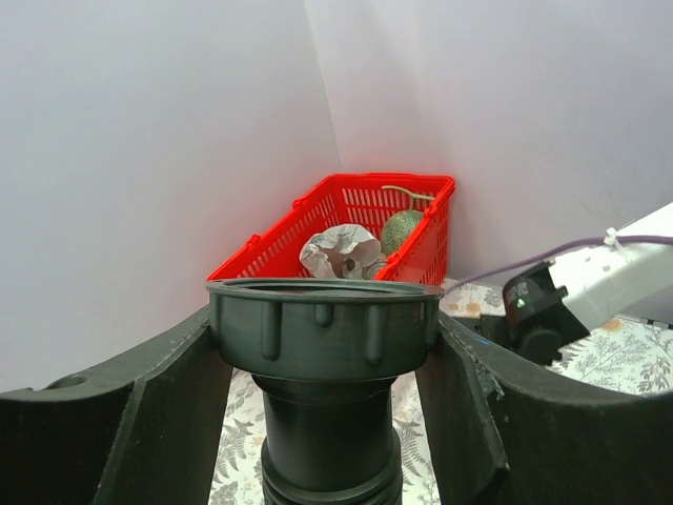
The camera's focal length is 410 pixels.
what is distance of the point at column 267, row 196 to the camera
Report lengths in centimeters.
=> 87.6 centimeters
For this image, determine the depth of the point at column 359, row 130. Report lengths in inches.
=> 37.0 inches
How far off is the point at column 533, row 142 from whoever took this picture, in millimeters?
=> 719 millimeters
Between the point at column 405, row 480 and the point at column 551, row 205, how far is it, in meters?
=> 0.545 meters
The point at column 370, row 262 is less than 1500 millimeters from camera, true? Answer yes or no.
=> Yes
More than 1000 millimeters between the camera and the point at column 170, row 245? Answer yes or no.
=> No
